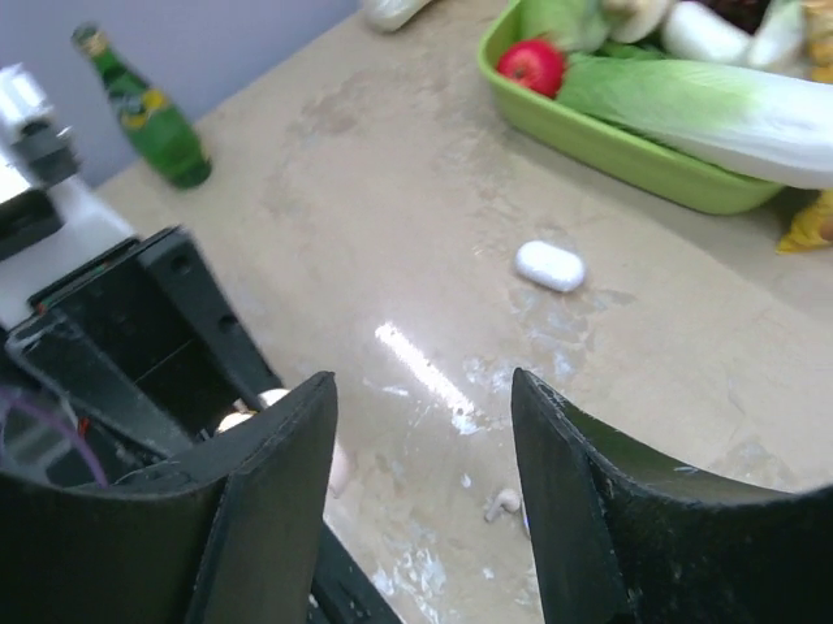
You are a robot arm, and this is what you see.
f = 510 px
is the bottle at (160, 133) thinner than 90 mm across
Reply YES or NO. YES
